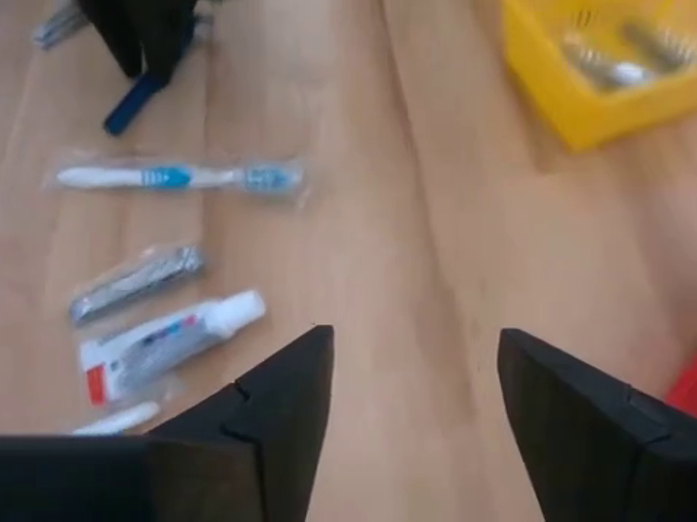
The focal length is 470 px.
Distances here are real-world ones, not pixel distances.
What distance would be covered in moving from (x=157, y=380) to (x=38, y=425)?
63 mm

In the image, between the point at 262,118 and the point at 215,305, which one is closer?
the point at 215,305

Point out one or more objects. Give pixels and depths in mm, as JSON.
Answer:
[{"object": "white toothpaste tube", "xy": [166, 341], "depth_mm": 246}, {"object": "silvery packet", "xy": [135, 283], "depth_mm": 271}, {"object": "blue-white toothbrush", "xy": [183, 177], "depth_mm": 300}]

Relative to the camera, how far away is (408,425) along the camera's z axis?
229mm

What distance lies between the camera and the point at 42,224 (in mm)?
308

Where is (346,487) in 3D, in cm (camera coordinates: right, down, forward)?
(-0.1, 10.6, 22.0)

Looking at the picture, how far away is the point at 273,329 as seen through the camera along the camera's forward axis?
25.9cm

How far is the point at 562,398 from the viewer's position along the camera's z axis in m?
0.074

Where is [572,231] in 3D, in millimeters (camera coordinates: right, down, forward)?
(129, -17, 264)

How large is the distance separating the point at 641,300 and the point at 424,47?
0.227 m

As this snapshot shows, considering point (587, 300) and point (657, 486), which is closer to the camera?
point (657, 486)

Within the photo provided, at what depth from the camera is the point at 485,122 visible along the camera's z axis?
30.5 centimetres

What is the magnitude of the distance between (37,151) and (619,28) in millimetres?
416

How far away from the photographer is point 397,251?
10.68 inches

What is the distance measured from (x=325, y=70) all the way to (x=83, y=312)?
8.74 inches

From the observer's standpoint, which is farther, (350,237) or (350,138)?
(350,138)

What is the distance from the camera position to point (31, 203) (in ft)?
1.037

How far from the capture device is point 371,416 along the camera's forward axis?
0.233 m
